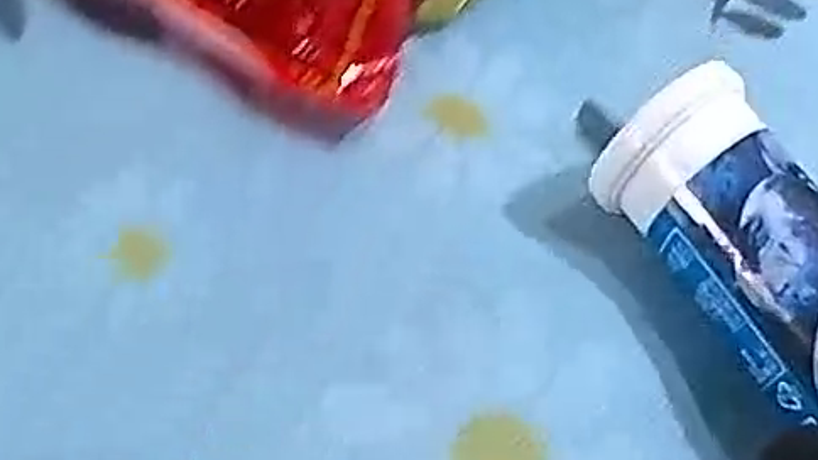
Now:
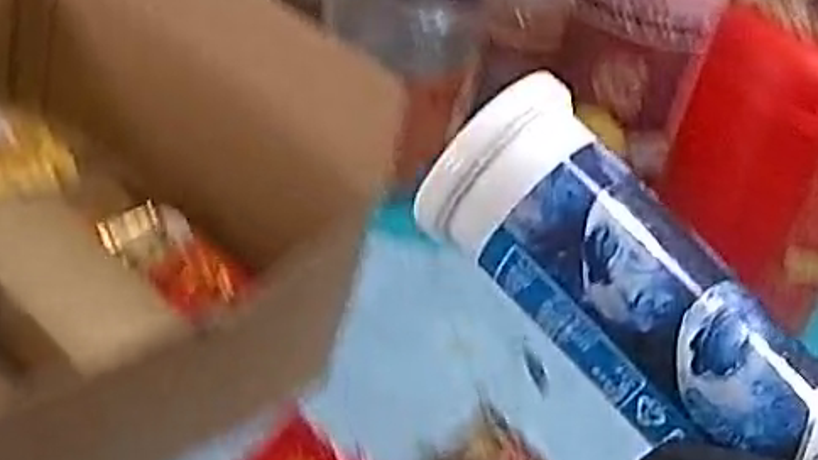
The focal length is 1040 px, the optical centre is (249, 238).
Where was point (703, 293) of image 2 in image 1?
moved
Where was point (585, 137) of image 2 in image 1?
moved
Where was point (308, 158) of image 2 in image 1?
out of view
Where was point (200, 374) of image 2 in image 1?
out of view
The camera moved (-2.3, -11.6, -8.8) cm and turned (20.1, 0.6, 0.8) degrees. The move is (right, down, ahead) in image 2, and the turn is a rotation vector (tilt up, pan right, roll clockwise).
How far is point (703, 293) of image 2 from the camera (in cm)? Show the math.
In image 1: it moved, so can't triangulate
Depth by eye ≈ 14.2 cm
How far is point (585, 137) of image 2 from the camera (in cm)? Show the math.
In image 1: it moved, so can't triangulate
Depth by eye ≈ 15.7 cm
